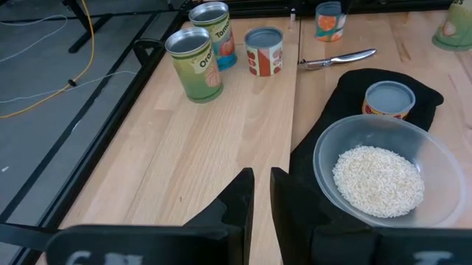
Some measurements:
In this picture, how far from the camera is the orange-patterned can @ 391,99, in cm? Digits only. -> 34.7
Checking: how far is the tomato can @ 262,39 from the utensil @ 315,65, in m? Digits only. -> 0.138
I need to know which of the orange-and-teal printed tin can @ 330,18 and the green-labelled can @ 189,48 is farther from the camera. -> orange-and-teal printed tin can
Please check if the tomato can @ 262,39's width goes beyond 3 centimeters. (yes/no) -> Yes
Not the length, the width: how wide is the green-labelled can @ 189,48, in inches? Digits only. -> 2.4
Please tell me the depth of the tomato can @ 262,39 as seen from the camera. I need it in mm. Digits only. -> 396
